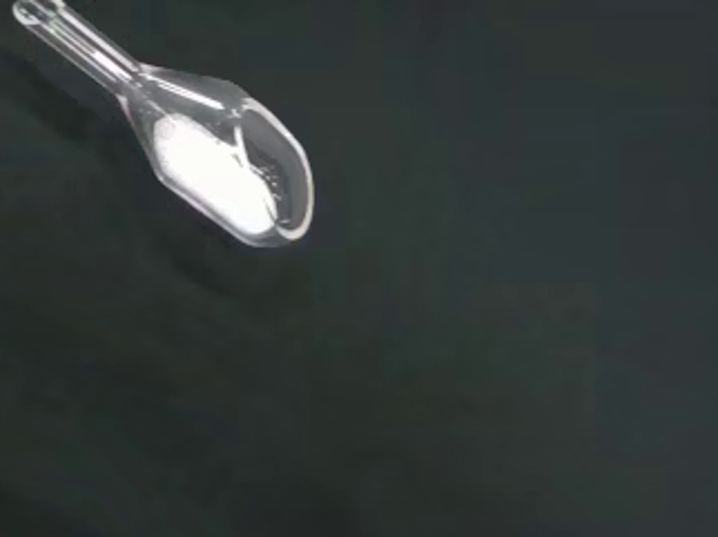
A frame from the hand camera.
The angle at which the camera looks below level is 40 deg.
